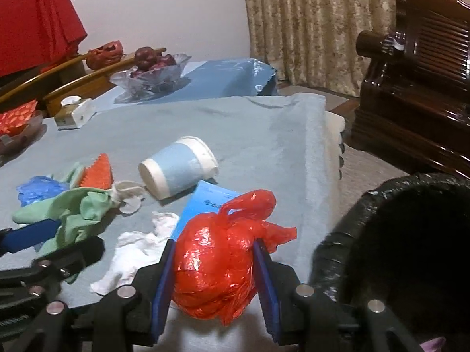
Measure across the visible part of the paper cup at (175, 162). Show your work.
Real size: about 5.5 cm
Endpoints: (167, 146), (188, 188)
Size in the image = sqrt((188 - 167)^2 + (188 - 146)^2) = 47 px
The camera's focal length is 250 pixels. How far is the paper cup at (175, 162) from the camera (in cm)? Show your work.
Distance = focal length * real size / size in the image = 250 * 5.5 / 47 = 29.3 cm
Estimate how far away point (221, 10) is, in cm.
192.1
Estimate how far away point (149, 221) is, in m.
0.266
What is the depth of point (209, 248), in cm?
11.1
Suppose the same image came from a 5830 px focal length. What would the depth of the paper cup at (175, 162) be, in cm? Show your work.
Distance = focal length * real size / size in the image = 5830 * 5.5 / 47 = 682.2 cm
